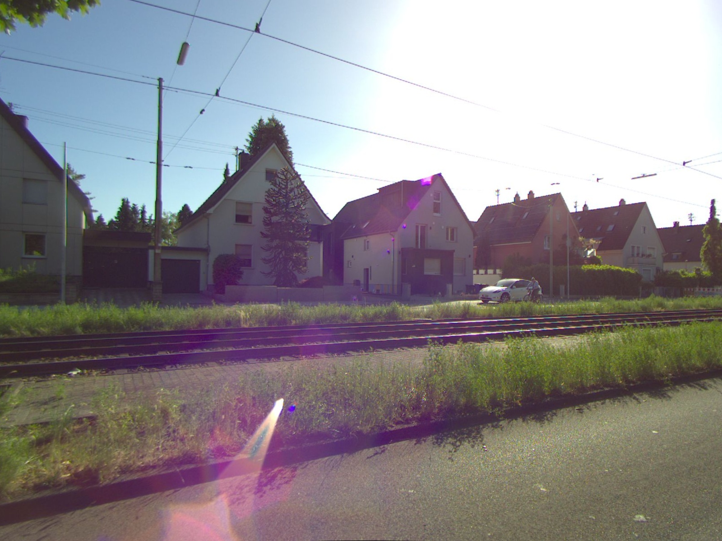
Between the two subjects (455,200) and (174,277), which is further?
(455,200)

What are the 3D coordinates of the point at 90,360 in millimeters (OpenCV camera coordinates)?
(-4924, 1589, 8187)

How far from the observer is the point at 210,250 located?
2903 cm

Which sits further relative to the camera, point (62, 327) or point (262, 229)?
point (262, 229)

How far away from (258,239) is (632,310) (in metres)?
22.7

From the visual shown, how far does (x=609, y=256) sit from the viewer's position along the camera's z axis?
5305 centimetres

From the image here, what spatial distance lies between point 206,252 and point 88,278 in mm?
6827

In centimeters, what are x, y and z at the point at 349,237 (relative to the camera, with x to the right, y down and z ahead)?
(-108, -306, 4266)

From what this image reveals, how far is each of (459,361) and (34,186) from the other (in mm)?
27340

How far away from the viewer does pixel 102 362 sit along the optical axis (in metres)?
8.19

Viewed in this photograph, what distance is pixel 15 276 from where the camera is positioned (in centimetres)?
2120

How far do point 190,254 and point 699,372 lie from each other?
27.4 metres

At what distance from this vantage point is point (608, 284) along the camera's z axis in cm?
4083

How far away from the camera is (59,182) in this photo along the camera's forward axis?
24.9 metres

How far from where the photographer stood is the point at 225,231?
29.5m

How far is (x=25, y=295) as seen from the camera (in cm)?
1940

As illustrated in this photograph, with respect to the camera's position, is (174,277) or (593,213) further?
(593,213)

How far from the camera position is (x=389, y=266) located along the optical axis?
36622 millimetres

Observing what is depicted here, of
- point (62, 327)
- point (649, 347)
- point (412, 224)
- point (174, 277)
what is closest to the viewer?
point (649, 347)

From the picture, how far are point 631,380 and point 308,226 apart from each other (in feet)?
90.8

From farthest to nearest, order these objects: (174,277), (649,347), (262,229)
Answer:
(262,229), (174,277), (649,347)

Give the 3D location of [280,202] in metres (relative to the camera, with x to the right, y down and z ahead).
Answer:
(-5.00, -4.05, 27.62)

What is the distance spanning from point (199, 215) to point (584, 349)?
27.4 m
